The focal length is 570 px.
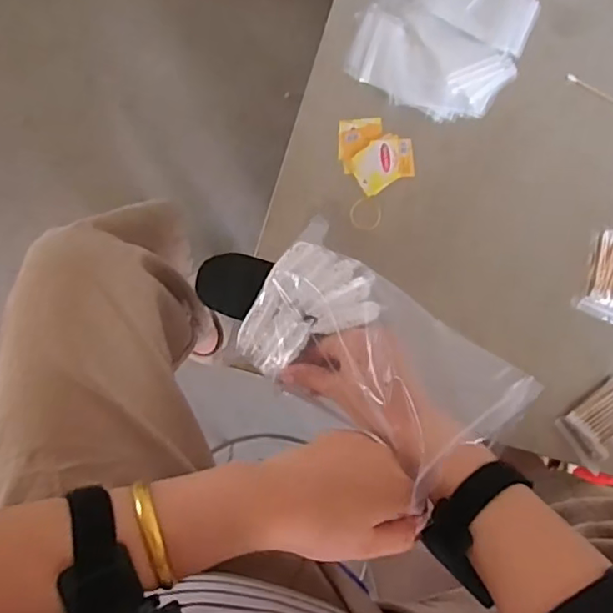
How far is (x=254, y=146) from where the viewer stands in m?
1.029

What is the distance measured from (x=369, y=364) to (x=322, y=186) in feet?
0.698

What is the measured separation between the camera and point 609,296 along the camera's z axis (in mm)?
547

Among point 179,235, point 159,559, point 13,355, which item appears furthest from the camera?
point 179,235

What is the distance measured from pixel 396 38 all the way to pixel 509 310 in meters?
0.301

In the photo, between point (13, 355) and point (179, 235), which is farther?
point (179, 235)

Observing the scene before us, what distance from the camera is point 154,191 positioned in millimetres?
1022

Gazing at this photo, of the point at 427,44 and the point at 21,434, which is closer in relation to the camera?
the point at 21,434

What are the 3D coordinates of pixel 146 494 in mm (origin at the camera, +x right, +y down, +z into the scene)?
(-91, 107, 343)

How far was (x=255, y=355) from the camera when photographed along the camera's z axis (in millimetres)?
489

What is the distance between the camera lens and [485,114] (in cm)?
56.9

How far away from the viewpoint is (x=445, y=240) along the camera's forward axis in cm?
58.3

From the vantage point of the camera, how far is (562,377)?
1.832ft

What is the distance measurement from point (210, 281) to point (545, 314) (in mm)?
340

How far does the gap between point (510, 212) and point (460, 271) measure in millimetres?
81

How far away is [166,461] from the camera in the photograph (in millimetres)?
483

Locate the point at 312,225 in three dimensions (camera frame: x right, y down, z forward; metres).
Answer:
(0.007, -0.079, 0.550)

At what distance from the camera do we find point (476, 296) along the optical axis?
1.927 ft

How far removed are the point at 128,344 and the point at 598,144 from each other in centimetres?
50.3

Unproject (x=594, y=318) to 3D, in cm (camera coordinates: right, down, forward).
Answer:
(28.9, 1.1, 55.5)

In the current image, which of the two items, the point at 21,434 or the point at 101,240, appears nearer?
the point at 21,434

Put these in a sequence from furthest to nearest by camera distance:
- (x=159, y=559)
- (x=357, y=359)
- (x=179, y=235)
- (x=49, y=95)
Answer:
1. (x=49, y=95)
2. (x=179, y=235)
3. (x=357, y=359)
4. (x=159, y=559)

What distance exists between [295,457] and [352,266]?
179 mm
